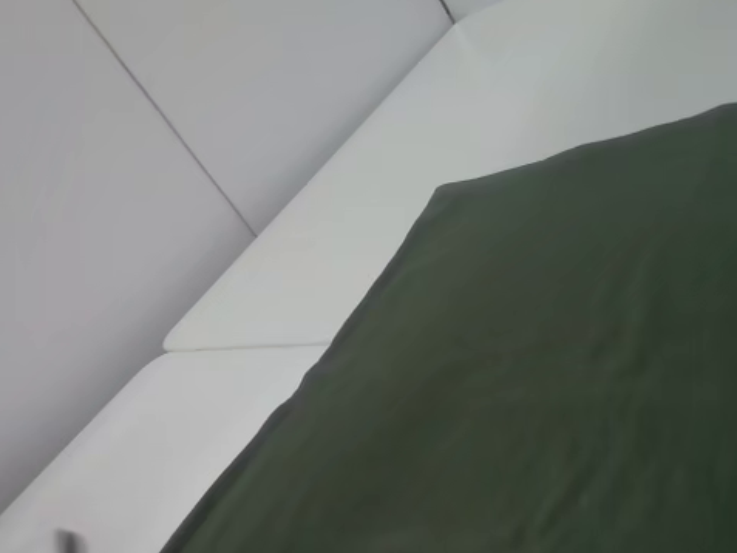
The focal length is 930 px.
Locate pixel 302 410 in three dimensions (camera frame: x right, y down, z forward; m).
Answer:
(-0.043, 0.087, 0.609)

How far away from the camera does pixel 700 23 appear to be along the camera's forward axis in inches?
29.02

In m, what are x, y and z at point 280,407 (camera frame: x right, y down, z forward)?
(-0.059, 0.088, 0.629)

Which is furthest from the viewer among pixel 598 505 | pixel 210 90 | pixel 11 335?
pixel 210 90

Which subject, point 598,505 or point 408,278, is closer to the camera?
point 598,505

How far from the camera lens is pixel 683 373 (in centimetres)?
42.3

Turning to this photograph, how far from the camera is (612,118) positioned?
0.693 meters

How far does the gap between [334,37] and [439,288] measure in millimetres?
520

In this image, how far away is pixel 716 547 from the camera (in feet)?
1.109

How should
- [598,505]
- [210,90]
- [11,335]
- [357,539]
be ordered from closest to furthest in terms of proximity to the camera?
[598,505] < [357,539] < [11,335] < [210,90]

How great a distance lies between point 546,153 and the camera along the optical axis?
2.335 feet

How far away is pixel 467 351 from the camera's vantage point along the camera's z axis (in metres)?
0.547

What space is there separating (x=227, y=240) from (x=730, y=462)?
0.701 metres

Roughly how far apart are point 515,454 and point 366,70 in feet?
2.384

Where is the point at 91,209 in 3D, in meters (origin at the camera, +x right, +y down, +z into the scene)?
(-0.263, -0.064, 0.905)

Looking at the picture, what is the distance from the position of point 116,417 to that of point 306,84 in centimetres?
43.8

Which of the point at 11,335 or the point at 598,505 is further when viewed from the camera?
the point at 11,335

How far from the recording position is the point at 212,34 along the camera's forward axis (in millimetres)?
980

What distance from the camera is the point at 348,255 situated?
784mm

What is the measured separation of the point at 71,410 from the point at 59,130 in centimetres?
26.2

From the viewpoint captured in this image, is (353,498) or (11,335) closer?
(353,498)

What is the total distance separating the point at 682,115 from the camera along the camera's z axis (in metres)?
0.632

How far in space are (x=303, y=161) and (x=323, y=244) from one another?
0.759ft
